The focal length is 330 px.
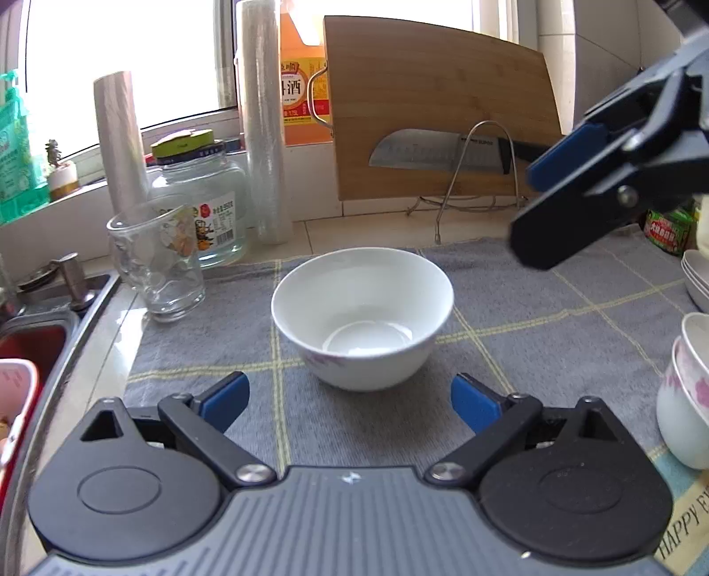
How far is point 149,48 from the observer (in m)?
0.38

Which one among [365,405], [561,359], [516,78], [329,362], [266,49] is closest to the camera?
[329,362]

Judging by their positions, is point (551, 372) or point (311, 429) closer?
point (311, 429)

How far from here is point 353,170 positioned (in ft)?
1.15

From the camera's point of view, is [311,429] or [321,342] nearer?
[311,429]

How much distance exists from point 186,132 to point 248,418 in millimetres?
292

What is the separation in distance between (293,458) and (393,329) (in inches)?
4.83

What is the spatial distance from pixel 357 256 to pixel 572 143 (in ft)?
0.55

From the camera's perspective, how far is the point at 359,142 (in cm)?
34.4

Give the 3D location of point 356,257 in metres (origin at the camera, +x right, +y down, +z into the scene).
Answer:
(0.004, -0.030, 0.245)

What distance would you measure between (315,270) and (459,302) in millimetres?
132

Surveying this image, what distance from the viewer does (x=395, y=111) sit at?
1.125 ft

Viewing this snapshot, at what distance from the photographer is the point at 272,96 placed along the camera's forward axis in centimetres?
30.7

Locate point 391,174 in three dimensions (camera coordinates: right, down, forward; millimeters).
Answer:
(46, -140, 357)

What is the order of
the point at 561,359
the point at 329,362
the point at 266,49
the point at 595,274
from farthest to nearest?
the point at 595,274
the point at 266,49
the point at 561,359
the point at 329,362

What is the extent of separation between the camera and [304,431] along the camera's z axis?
7.05 inches

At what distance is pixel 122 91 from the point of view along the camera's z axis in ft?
0.81

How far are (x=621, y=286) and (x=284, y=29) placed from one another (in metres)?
0.53

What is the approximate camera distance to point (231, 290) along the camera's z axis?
30.7cm

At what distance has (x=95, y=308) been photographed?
0.914ft

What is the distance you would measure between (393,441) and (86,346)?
285mm

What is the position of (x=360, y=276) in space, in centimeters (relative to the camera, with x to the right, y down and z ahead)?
(0.7, -1.6, 24.6)

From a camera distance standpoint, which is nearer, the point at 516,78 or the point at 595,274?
the point at 595,274
